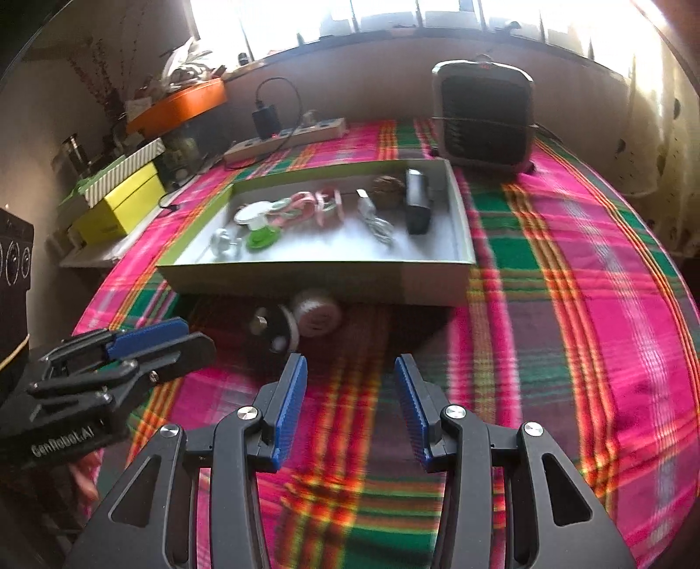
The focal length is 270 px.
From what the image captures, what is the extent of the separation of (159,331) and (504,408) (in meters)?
0.20

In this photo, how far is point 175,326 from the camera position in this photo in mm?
147

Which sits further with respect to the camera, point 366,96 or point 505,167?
point 366,96

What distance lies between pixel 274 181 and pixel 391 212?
0.445 ft

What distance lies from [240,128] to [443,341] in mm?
734

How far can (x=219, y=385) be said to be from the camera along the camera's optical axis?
5.87 inches

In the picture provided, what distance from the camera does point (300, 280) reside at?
0.529 feet

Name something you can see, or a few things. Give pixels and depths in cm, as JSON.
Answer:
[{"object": "orange tray", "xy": [180, 105], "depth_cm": 39.6}, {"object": "white spool", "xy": [317, 313], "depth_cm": 14.4}]

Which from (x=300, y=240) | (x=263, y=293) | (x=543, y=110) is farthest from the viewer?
(x=543, y=110)

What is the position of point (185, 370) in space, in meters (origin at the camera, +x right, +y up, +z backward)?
(-0.079, -0.037, -0.111)

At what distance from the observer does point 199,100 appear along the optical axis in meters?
0.43

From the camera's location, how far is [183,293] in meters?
0.22

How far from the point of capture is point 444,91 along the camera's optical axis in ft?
0.71

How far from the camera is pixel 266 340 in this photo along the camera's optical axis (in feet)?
0.47

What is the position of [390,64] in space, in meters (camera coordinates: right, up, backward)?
(0.092, 0.488, -0.413)

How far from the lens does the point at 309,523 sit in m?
0.09

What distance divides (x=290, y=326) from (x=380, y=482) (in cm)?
9.2

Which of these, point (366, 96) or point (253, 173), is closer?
point (253, 173)
